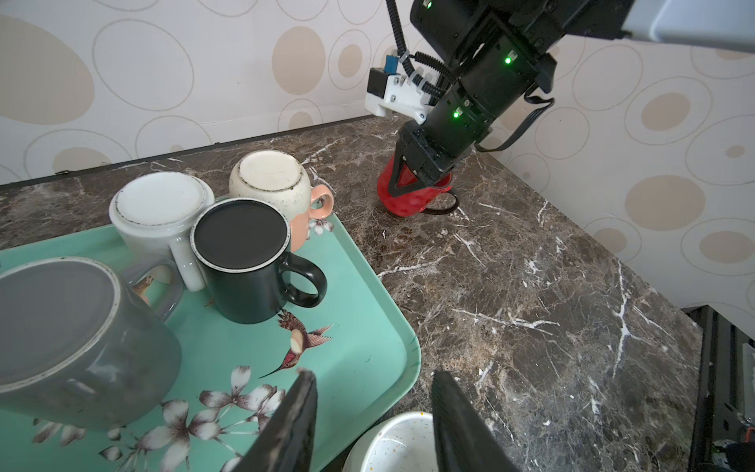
- Pulled directly away from the camera, would the peach-handled mug at (268, 176) lead the way ahead of the grey mug at (90, 349)?
= yes
- If a divider is placed between the black mug at (242, 230) and the red mug at (413, 202), on which side of it in the image does the red mug at (413, 202) end up, right or left?
= right
- Counting pixel rows from the top of the image, which of the black mug at (242, 230) or the grey mug at (90, 349) has the higher row index?
= the grey mug
- If you cut out the black mug at (242, 230) and the grey mug at (90, 349) and pasted them in a row keeping their left-to-right order, which would be leftmost, the grey mug at (90, 349) or the black mug at (242, 230)?
= the grey mug
- If the red mug at (413, 202) slides right in the image, does the sideways gap between it and the grey mug at (90, 349) get smaller?
= no
- First claim: the grey mug at (90, 349) is nearer the camera than the peach-handled mug at (268, 176). Second claim: the peach-handled mug at (268, 176) is nearer the camera than the grey mug at (90, 349). Which is false, the second claim or the first claim?
= the second claim
